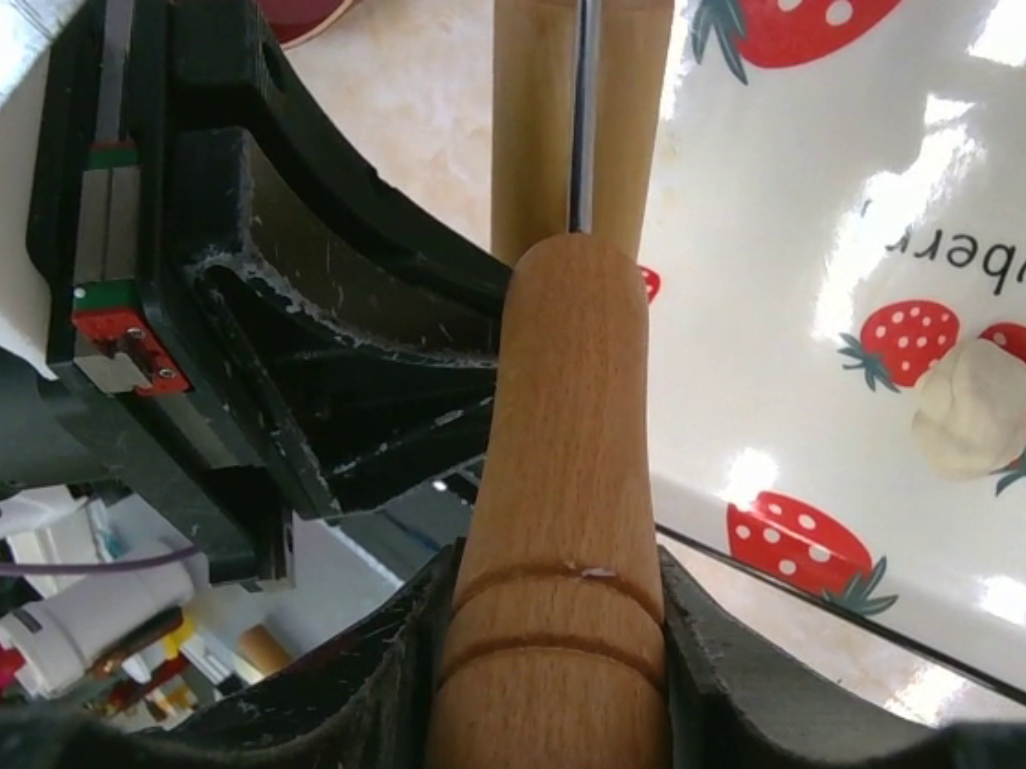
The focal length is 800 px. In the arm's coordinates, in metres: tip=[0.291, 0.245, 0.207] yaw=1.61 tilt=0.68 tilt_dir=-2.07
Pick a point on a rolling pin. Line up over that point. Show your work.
Rolling pin: pixel (550, 744)
Going straight down, the gripper lands at: (866, 279)
Offset right in the image ≈ 0.029 m, ignoring height (the point only appears left of the landing spot because of the viewpoint)
Offset up in the image ≈ 0.012 m, ignoring height (the point only appears below the landing spot because of the viewpoint)
Image right, in the arm's axes = (cos(yaw), sin(yaw)) = (cos(1.61), sin(1.61)) = (-0.039, 0.999)
Image up, in the arm's axes = (-sin(yaw), cos(yaw)) = (-0.999, -0.039)
Move = offset right × image right + offset up × image up = 0.029 × (-0.039, 0.999) + 0.012 × (-0.999, -0.039) = (-0.013, 0.029) m
New position = tip + move = (0.291, 0.245) + (-0.013, 0.029) = (0.278, 0.274) m
Length of the move = √((-0.013)² + 0.029²) = 0.032 m
Already lined up (within 0.02 m)? 0.032 ≥ 0.02, so no
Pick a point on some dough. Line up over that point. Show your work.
Dough: pixel (979, 385)
Going straight down, the gripper lands at: (866, 279)
Offset right in the image ≈ 0.046 m
Offset up in the image ≈ -0.026 m
Image right, in the arm's axes = (cos(yaw), sin(yaw)) = (cos(1.61), sin(1.61)) = (-0.039, 0.999)
Image up, in the arm's axes = (-sin(yaw), cos(yaw)) = (-0.999, -0.039)
Move = offset right × image right + offset up × image up = 0.046 × (-0.039, 0.999) + (-0.026) × (-0.999, -0.039) = (0.024, 0.047) m
New position = tip + move = (0.291, 0.245) + (0.024, 0.047) = (0.315, 0.292) m
Length of the move = √(0.024² + 0.047²) = 0.053 m
Already lined up (within 0.02 m)? 0.053 ≥ 0.02, so no
